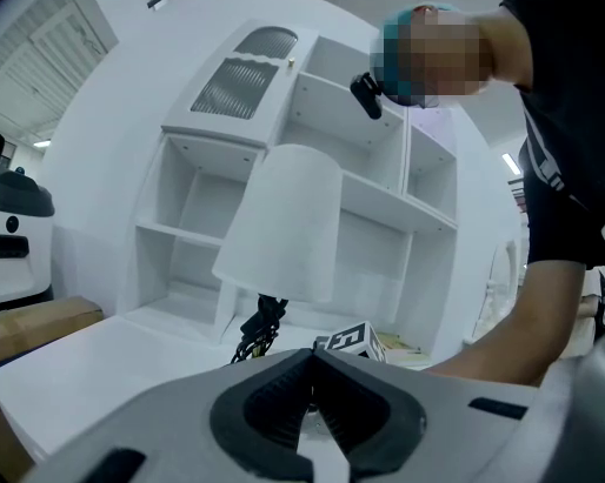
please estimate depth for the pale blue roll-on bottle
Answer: No pale blue roll-on bottle in this image.
the depth at the shade?
Answer: 17.6cm.
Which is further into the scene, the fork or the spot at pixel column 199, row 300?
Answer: Fork not visible.
